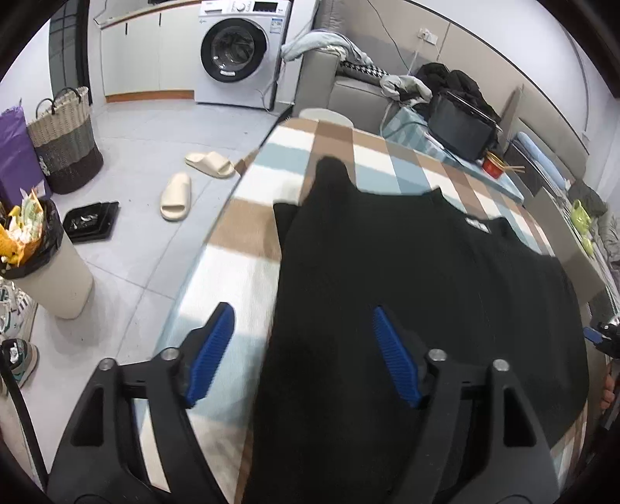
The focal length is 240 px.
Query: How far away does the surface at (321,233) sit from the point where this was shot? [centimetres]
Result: 20.1 cm.
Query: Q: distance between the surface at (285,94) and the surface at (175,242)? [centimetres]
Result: 139.5 cm.
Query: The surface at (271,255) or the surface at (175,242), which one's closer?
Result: The surface at (271,255).
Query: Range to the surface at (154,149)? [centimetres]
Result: 112.6 cm.
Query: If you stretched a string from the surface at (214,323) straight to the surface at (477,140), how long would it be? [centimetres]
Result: 105.9 cm.
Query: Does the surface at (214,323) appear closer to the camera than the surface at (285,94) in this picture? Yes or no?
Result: Yes.
